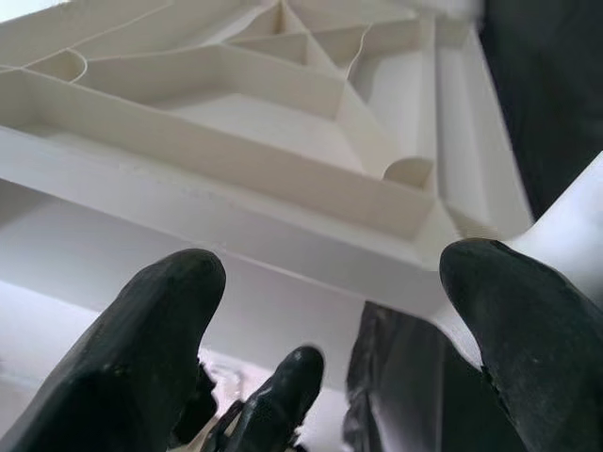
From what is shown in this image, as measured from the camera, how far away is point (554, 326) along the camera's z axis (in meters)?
0.064

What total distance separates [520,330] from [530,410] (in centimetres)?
1.4

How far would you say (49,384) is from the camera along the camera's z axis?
64mm

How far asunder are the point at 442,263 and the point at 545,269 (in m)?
0.027

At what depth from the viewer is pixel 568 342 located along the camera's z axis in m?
0.061

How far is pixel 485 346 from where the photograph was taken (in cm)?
8.2

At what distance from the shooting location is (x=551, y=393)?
0.064 metres

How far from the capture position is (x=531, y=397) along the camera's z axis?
6.8 cm

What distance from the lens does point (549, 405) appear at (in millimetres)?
64

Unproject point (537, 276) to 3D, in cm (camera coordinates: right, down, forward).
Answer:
(4.6, 1.1, 7.4)

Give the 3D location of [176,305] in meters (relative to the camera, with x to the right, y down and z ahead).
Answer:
(-0.024, 0.016, 0.075)

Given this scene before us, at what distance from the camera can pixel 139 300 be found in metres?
0.070

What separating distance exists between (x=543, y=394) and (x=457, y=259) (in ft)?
0.117

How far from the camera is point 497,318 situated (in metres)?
0.079

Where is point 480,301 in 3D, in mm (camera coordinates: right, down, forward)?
(40, 18, 85)

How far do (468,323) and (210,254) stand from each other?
0.211ft
